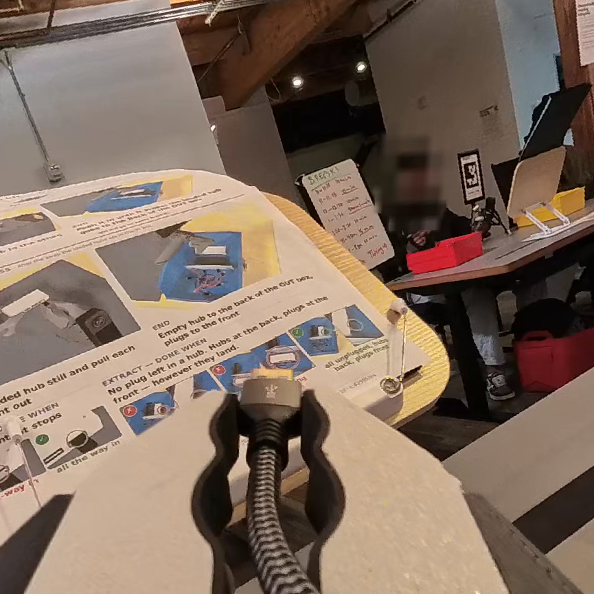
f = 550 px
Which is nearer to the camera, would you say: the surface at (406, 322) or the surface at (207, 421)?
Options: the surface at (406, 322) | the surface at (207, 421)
the surface at (207, 421)

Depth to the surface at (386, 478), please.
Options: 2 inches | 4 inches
4 inches

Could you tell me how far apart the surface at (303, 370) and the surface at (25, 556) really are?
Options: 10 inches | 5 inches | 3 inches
10 inches

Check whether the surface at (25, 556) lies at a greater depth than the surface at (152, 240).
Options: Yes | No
No

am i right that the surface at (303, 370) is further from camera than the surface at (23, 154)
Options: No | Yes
No

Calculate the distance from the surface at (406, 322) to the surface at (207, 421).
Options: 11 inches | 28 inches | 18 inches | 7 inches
11 inches

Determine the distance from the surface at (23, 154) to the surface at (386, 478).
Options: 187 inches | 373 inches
187 inches

